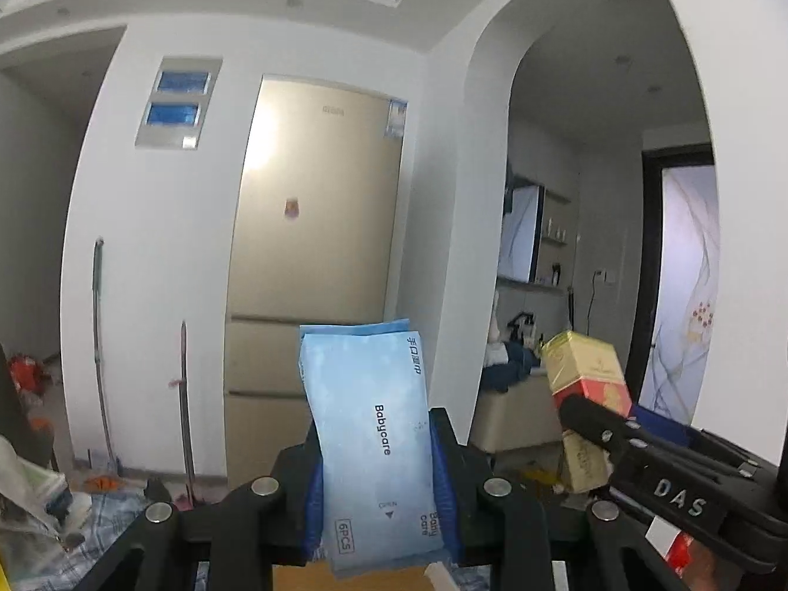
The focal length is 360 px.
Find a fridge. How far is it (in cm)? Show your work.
Pixel: (313, 228)
Edges: (227, 279), (385, 298)
Size in the image = √((385 - 227)² + (298 - 279)²) = 159 px
Actual size ≈ 51.2 cm
Depth = focal length · actual size / size in the image = 360 · 51.2 / 159 = 115.9 cm
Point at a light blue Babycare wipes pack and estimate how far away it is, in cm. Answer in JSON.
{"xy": [362, 374], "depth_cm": 10.9}
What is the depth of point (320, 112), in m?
1.03
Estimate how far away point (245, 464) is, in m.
1.13
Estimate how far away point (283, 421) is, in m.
1.15
